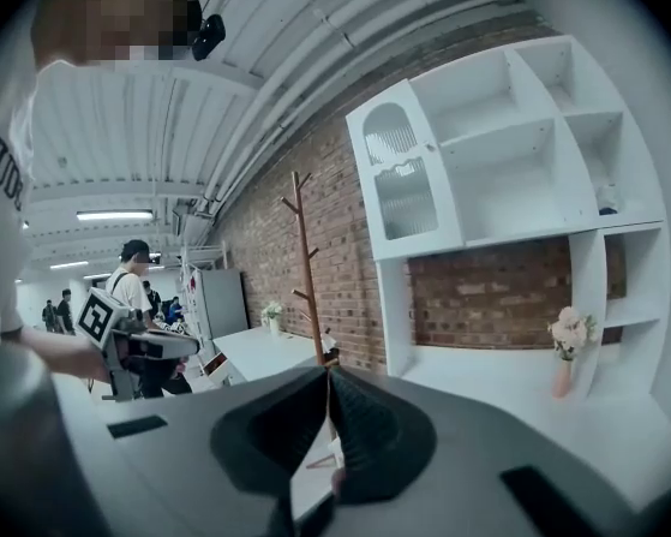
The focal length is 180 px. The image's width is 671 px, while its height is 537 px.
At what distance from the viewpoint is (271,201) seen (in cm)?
170.0

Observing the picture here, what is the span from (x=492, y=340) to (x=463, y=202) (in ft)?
2.007

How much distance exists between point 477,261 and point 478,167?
1.259 ft

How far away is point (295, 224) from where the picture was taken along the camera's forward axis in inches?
57.73

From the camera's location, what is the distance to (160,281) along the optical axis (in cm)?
402.3

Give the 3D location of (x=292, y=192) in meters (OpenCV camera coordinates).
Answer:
(-0.363, -0.647, 1.472)

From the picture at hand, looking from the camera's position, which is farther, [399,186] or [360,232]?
[360,232]

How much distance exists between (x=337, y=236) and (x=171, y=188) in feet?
9.030

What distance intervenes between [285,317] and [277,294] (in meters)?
0.237

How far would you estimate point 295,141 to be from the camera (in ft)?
4.653

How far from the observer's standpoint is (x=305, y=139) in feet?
4.375

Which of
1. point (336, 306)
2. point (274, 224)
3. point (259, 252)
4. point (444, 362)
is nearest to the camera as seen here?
point (444, 362)

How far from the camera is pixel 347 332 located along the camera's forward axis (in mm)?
1184

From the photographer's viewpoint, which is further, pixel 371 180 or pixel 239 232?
pixel 239 232

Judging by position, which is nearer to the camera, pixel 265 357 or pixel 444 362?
pixel 444 362

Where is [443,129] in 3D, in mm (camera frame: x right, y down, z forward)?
(475, -618, 633)

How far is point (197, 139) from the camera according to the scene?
4.965ft

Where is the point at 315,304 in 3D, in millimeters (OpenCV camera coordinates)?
(-88, 157, 776)

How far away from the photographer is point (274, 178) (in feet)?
5.441

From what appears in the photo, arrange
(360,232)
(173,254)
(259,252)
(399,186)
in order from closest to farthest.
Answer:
(399,186), (360,232), (259,252), (173,254)

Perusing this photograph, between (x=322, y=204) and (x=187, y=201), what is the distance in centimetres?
302.3

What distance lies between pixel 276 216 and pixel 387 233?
4.349ft

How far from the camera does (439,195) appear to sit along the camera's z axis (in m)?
0.486
